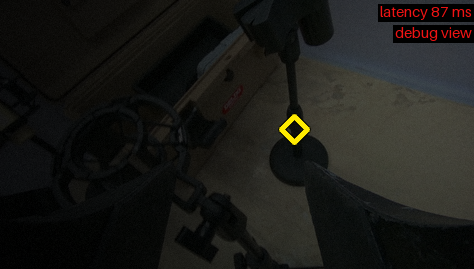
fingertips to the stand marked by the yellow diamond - 24.6 cm
